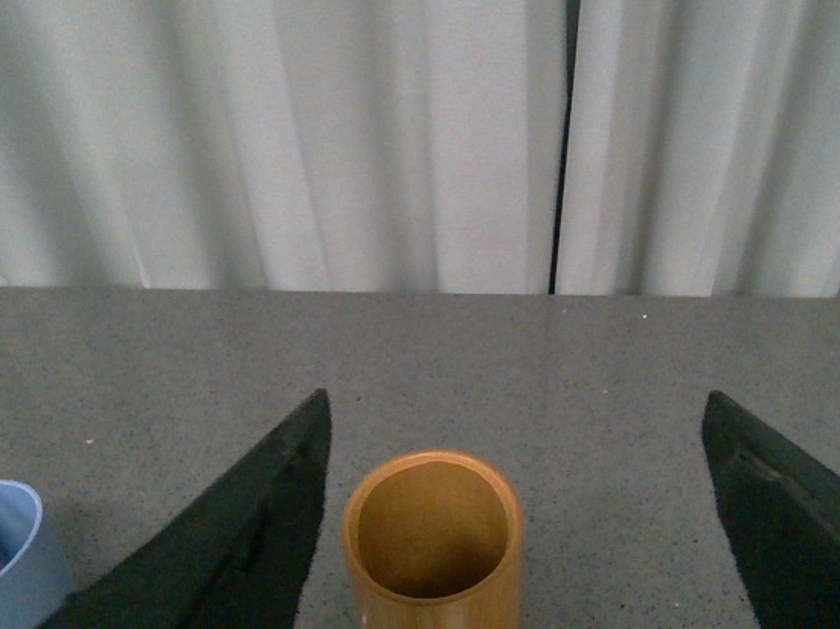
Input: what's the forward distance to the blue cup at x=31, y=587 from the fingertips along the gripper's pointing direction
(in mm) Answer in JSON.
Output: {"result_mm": 97}
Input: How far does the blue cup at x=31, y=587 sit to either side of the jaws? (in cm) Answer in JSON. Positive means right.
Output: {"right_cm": -21.2}
